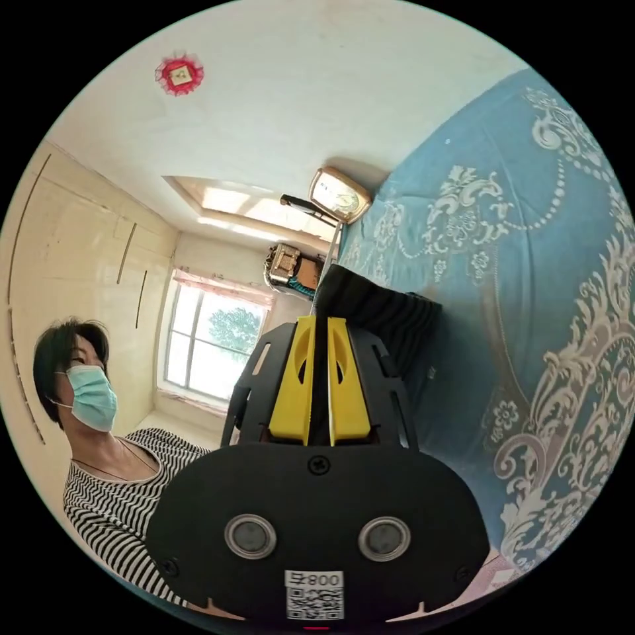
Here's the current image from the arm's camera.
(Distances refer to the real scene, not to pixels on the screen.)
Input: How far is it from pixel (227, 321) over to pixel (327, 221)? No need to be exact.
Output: Estimated: 9 feet.
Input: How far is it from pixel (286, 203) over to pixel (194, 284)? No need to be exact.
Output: Estimated: 9 feet.
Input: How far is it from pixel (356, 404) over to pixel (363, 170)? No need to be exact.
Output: Estimated: 4 feet.
